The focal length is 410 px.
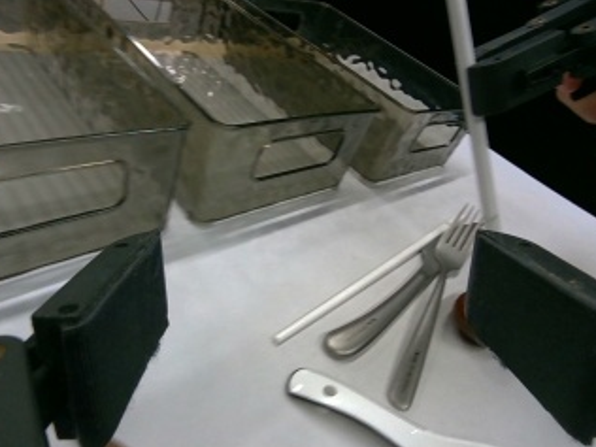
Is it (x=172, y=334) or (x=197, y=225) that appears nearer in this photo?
(x=172, y=334)

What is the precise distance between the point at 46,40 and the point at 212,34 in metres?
0.177

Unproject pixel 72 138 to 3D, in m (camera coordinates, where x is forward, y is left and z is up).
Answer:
(0.169, 0.095, 0.036)

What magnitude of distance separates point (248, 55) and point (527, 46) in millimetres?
301

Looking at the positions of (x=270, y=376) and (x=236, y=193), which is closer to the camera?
(x=270, y=376)

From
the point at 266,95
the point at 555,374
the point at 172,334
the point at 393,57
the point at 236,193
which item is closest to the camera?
the point at 555,374

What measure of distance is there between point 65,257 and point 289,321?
0.413 feet

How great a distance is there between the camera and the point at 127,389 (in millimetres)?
75

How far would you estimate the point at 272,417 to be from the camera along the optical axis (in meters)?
0.191

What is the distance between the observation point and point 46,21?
1.046ft

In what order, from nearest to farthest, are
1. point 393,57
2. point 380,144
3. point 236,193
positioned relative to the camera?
point 236,193, point 380,144, point 393,57

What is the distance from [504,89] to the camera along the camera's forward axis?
0.179 m

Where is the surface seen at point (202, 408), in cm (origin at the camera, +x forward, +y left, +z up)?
(18.2, 4.3, -8.3)

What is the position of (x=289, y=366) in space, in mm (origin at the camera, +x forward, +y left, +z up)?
(214, 5, -75)

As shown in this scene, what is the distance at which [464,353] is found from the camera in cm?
26.4

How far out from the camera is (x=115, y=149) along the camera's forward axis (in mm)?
186

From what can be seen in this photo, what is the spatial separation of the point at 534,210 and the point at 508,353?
440 mm

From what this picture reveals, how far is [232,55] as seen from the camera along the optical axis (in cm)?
44.4

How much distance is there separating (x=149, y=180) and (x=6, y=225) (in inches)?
3.13

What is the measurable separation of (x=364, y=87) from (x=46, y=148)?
0.865 ft

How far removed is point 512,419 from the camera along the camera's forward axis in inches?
9.35

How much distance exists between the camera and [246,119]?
393 millimetres

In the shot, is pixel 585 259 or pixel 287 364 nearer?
pixel 287 364
